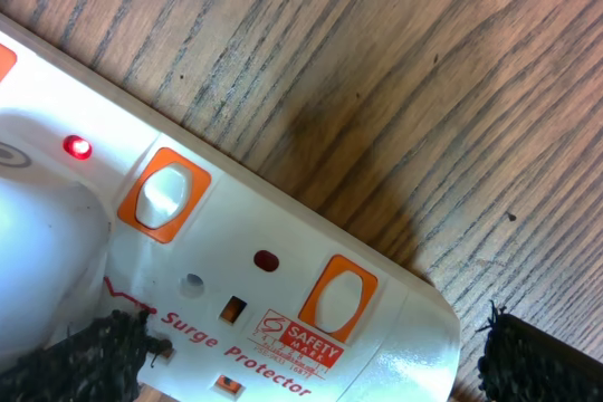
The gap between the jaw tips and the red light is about 77 millimeters.
